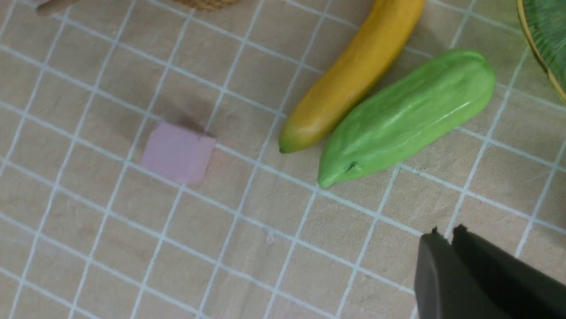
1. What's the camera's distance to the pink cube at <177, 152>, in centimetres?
It's about 28.1 cm away.
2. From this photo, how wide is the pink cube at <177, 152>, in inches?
1.8 in, roughly.
